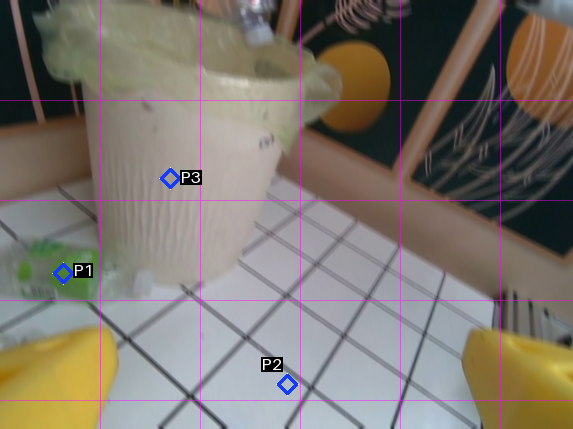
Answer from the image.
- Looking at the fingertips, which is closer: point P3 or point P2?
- Point P3
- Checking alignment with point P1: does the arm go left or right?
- Left
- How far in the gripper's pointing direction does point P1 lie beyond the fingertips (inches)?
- Approx. 9.9 inches
